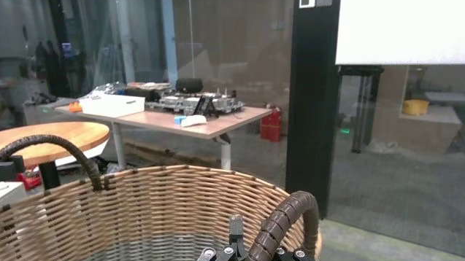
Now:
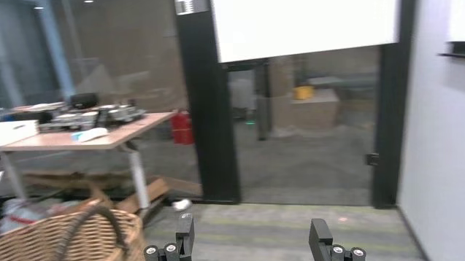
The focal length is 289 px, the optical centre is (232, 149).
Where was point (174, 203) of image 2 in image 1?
hidden
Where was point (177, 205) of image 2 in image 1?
hidden
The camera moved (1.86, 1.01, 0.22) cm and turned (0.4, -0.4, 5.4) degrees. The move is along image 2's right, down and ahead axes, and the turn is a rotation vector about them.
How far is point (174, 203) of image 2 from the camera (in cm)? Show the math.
Same point in image 1: hidden, so can't triangulate
Estimated depth: about 216.4 cm
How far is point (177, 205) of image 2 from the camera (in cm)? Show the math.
Same point in image 1: hidden, so can't triangulate
Estimated depth: about 214.3 cm
